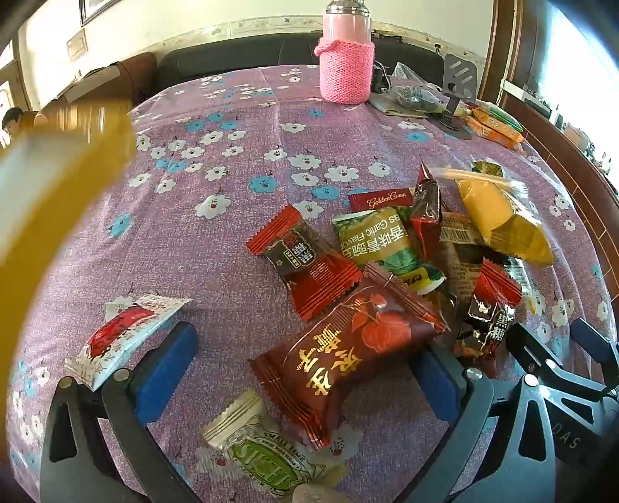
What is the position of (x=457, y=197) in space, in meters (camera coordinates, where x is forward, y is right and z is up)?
(0.171, 0.139, 0.049)

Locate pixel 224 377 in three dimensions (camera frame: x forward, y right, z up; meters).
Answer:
(0.098, -0.034, -0.058)

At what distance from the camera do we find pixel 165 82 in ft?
3.46

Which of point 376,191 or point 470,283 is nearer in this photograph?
point 470,283

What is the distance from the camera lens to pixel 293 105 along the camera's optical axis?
0.859 ft

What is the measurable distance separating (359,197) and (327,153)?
0.213ft

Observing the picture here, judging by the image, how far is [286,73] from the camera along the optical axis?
39.5cm

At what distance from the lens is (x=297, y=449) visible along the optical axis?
0.255ft

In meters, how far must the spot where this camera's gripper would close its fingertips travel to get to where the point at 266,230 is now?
0.05

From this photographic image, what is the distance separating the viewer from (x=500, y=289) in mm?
84

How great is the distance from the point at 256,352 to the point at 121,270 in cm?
11.1

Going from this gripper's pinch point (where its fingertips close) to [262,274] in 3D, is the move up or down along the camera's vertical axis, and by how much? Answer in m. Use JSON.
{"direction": "up", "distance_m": 0.023}

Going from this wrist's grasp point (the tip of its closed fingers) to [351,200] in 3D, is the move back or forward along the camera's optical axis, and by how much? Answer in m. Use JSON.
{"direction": "forward", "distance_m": 0.032}

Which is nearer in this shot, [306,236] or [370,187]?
[306,236]

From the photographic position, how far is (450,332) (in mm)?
99

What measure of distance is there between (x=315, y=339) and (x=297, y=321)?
1.26 inches

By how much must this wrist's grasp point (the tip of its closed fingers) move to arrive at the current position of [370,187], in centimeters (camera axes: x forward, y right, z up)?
(4.3, 5.7, 8.6)

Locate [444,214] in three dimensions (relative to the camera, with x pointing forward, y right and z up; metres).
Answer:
(0.133, 0.095, 0.026)

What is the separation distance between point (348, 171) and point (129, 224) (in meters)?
0.18

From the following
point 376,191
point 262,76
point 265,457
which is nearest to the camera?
point 265,457

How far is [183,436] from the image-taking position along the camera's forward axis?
0.08m

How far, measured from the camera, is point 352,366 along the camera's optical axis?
74 millimetres

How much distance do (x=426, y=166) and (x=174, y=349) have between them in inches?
9.50

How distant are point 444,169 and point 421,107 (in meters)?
0.18

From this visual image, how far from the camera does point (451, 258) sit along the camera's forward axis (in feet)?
0.37

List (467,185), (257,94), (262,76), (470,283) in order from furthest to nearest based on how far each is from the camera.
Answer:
(262,76) → (257,94) → (467,185) → (470,283)

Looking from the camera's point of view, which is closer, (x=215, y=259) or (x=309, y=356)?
(x=309, y=356)
